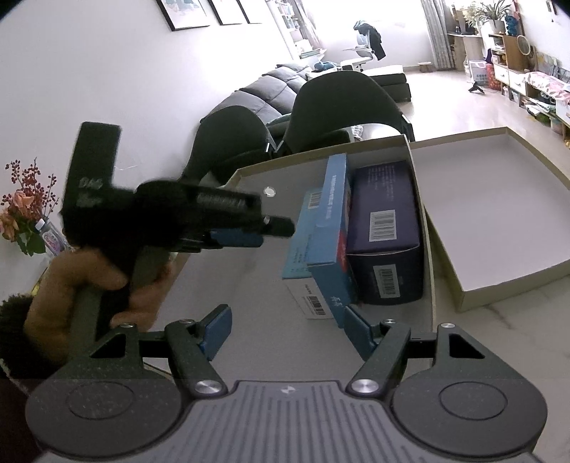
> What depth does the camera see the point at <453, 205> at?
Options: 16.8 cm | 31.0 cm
31.0 cm
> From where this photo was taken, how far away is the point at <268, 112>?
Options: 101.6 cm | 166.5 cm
166.5 cm
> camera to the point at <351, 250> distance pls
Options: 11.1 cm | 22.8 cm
22.8 cm
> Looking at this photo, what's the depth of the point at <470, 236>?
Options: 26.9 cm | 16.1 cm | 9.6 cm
26.9 cm
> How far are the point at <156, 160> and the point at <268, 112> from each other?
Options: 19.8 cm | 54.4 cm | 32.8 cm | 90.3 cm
90.3 cm
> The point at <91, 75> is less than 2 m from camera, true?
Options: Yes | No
Yes
